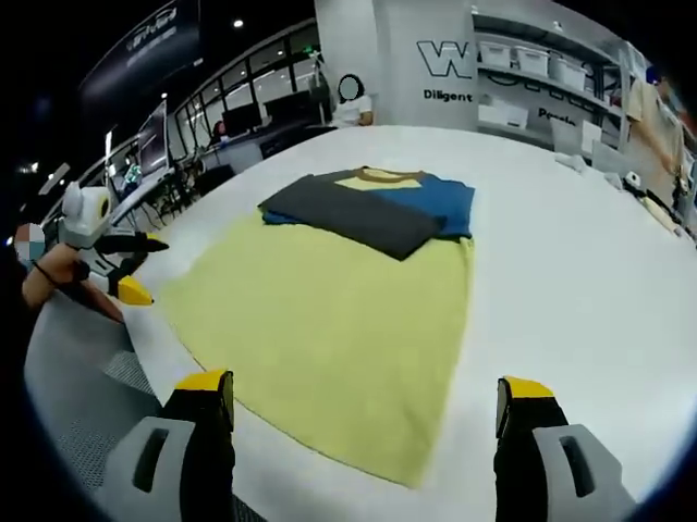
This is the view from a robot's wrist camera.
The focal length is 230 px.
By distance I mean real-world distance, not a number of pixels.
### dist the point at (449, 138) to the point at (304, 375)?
0.820 metres.

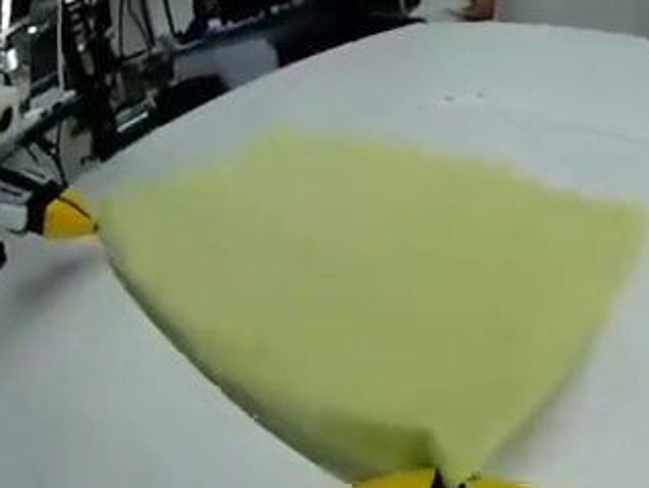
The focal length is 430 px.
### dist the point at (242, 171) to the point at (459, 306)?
0.265 metres.

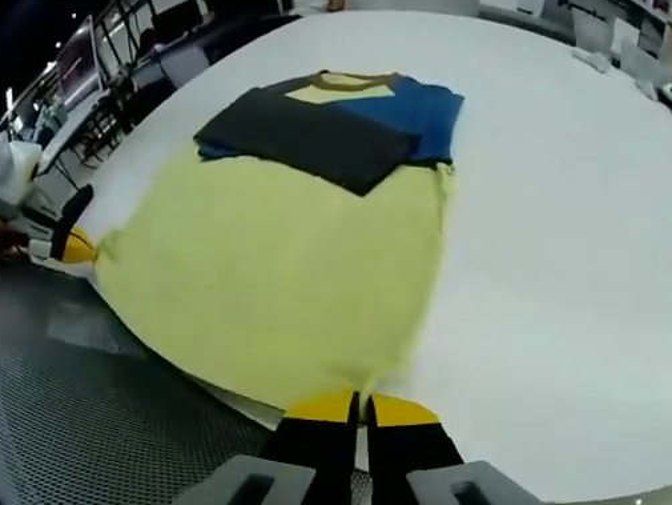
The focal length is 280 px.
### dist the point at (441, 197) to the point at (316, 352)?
0.155 metres.

